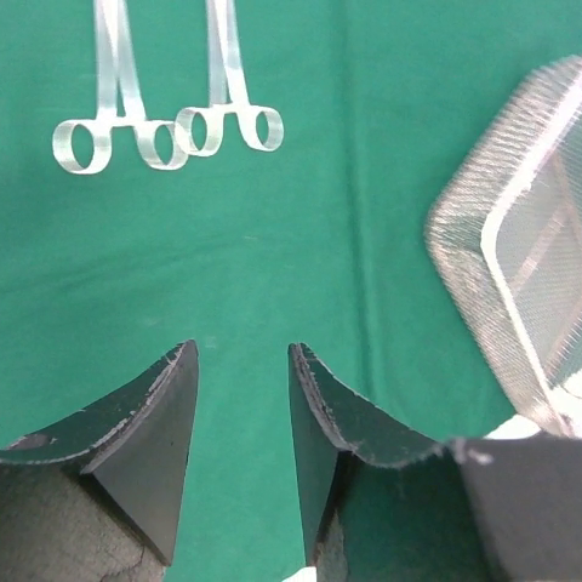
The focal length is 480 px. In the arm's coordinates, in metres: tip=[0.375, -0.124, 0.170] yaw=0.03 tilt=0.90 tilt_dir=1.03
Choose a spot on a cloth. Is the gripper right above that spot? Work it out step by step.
Cloth: at (35, 284)
Spot straight below the gripper: (107, 288)
Gap right in the picture ≈ -0.038 m
Gap up in the picture ≈ 0.005 m
Picture right, in the arm's axes = (cos(yaw), sin(yaw)) = (cos(0.03), sin(0.03)) = (1.000, 0.030)
Picture up, in the arm's axes = (-sin(yaw), cos(yaw)) = (-0.030, 1.000)
Move = gap right × picture right + gap up × picture up = -0.038 × (1.000, 0.030) + 0.005 × (-0.030, 1.000) = (-0.038, 0.004) m
Target = tip + move = (0.375, -0.124) + (-0.038, 0.004) = (0.337, -0.120) m
Length of the move = √((-0.038)² + 0.004²) = 0.038 m
Lined up (within 0.02 m)? 0.038 ≥ 0.02, so no
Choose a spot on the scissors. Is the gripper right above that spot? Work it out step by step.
Scissors: at (115, 67)
Spot straight below the gripper: (107, 288)
Gap right in the picture ≈ 0.009 m
Gap up in the picture ≈ 0.121 m
Picture right, in the arm's axes = (cos(yaw), sin(yaw)) = (cos(0.03), sin(0.03)) = (1.000, 0.030)
Picture up, in the arm's axes = (-sin(yaw), cos(yaw)) = (-0.030, 1.000)
Move = gap right × picture right + gap up × picture up = 0.009 × (1.000, 0.030) + 0.121 × (-0.030, 1.000) = (0.005, 0.121) m
Target = tip + move = (0.375, -0.124) + (0.005, 0.121) = (0.380, -0.003) m
Length of the move = √(0.005² + 0.121²) = 0.121 m
Lined up (within 0.02 m)? 0.121 ≥ 0.02, so no
